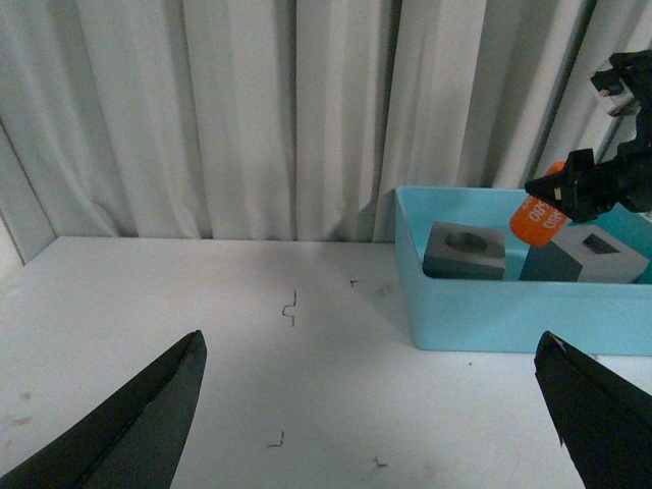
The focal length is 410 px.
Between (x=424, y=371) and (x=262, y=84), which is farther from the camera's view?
(x=262, y=84)

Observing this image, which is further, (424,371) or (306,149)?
(306,149)

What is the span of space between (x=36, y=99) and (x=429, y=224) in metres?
0.56

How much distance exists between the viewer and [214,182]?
58.9 centimetres

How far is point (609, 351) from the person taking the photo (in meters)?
0.45

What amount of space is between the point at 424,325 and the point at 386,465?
0.481 feet

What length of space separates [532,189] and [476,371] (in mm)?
195

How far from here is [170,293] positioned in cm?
54.2

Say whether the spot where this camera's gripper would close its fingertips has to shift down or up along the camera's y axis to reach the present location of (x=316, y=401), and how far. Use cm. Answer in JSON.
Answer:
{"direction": "down", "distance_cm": 12.7}

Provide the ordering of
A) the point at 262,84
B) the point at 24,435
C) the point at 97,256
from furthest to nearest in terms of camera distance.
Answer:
the point at 97,256 > the point at 262,84 > the point at 24,435

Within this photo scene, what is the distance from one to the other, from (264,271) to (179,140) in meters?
0.22

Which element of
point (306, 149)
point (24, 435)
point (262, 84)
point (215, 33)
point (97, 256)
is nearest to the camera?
point (24, 435)

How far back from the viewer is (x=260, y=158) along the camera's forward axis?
570mm

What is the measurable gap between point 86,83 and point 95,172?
0.426ft

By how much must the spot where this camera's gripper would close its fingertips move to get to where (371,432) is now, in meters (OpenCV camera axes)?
(0.033, 0.145, 0.268)

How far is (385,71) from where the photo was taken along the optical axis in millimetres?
512

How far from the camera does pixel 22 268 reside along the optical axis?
0.59 metres

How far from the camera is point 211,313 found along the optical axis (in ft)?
1.67

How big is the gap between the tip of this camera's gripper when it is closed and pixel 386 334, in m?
0.39

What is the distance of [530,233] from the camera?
415 millimetres

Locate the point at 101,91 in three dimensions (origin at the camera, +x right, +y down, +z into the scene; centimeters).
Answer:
(-28.4, -20.2, 51.0)

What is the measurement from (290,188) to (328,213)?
68 mm

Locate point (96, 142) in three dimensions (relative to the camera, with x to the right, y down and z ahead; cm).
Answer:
(-32.3, -15.3, 56.9)

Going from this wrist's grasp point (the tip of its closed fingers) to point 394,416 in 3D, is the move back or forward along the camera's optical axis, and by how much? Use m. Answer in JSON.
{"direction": "forward", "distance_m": 0.283}

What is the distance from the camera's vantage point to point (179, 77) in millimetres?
514

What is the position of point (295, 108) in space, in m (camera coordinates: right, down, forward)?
(-0.039, -0.187, 0.536)

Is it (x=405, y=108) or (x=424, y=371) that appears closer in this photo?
(x=424, y=371)
